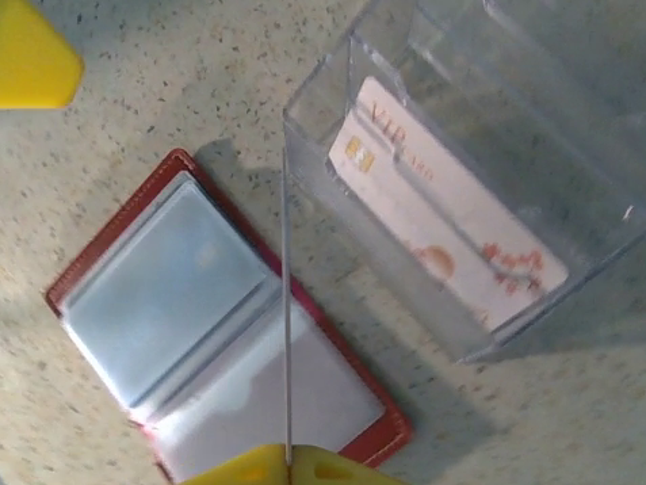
**Is the point at 534,132 nearer the camera than the point at 42,67 is?**
No

**So how far away from us is the point at 294,478 in this picture? A rough figure will do.**
3 inches.

**Compared with the point at 553,466, is the point at 10,233 closer to the camera?**
No

**Give me the depth of the point at 417,243. A rough figure will do.**
Depth: 7 inches.

**Any idea how far the point at 42,67 is from the point at 294,478? A rough figure will do.**
About 5 inches, straight-line.

**I'm wondering how far the point at 10,233 is from the point at 534,132. A rough figure will do.**
They're about 10 inches apart.

